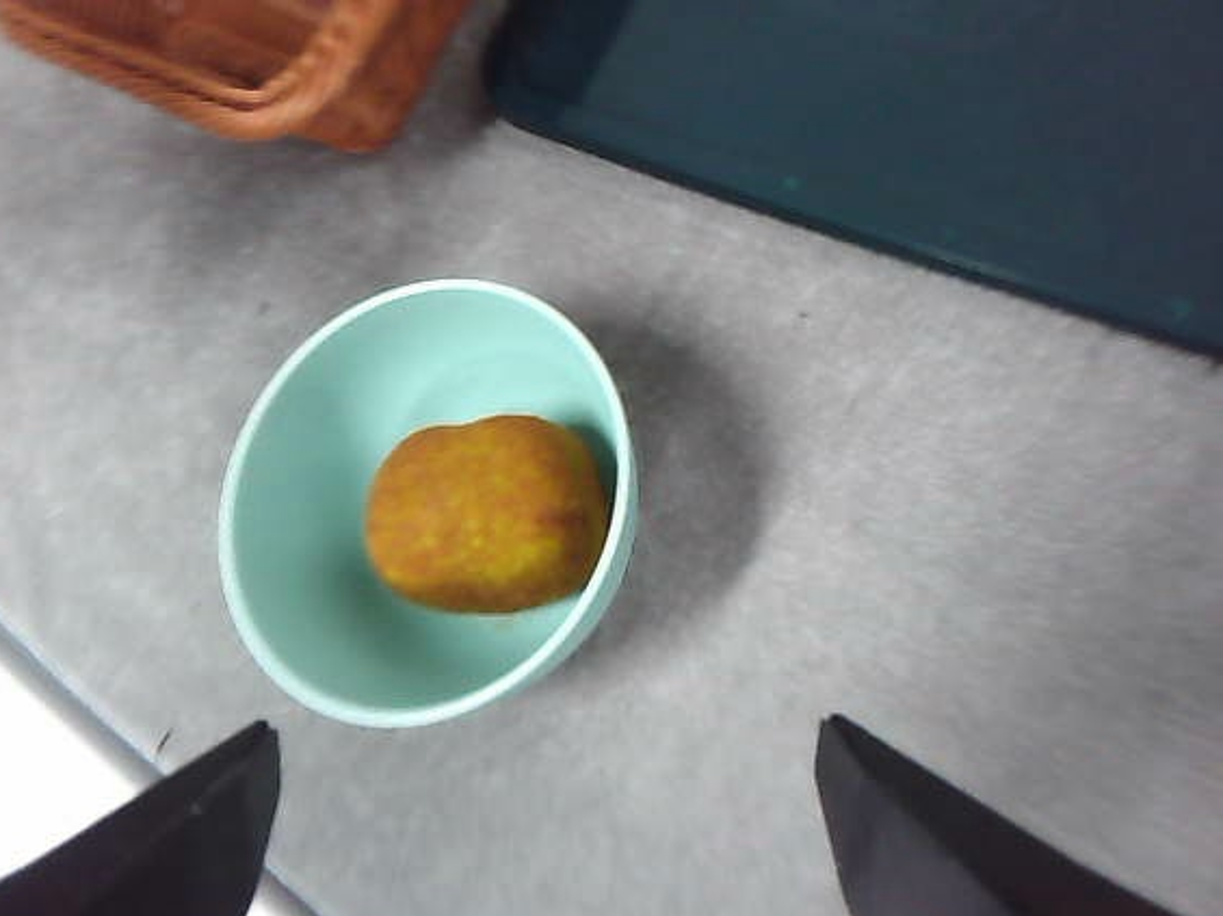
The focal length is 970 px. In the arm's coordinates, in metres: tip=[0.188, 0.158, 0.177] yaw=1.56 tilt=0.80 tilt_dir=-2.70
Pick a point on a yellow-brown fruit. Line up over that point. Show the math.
Yellow-brown fruit: at (483, 518)
Spot straight below the gripper: (786, 806)
Offset right in the picture ≈ -0.064 m
Offset up in the picture ≈ 0.070 m
Picture right, in the arm's axes = (cos(yaw), sin(yaw)) = (cos(1.56), sin(1.56)) = (0.011, 1.000)
Picture up, in the arm's axes = (-sin(yaw), cos(yaw)) = (-1.000, 0.011)
Move = offset right × picture right + offset up × picture up = -0.064 × (0.011, 1.000) + 0.070 × (-1.000, 0.011) = (-0.071, -0.063) m
New position = tip + move = (0.188, 0.158) + (-0.071, -0.063) = (0.117, 0.095) m
Length of the move = √((-0.071)² + (-0.063)²) = 0.095 m
Lined up already (within 0.02 m)? 0.095 ≥ 0.02, so no
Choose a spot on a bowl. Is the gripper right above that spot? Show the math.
Bowl: at (304, 629)
Spot straight below the gripper: (786, 806)
Offset right in the picture ≈ -0.126 m
Offset up in the picture ≈ 0.048 m
Picture right, in the arm's axes = (cos(yaw), sin(yaw)) = (cos(1.56), sin(1.56)) = (0.011, 1.000)
Picture up, in the arm's axes = (-sin(yaw), cos(yaw)) = (-1.000, 0.011)
Move = offset right × picture right + offset up × picture up = -0.126 × (0.011, 1.000) + 0.048 × (-1.000, 0.011) = (-0.049, -0.125) m
New position = tip + move = (0.188, 0.158) + (-0.049, -0.125) = (0.139, 0.033) m
Length of the move = √((-0.049)² + (-0.125)²) = 0.134 m
Lined up (within 0.02 m)? 0.134 ≥ 0.02, so no
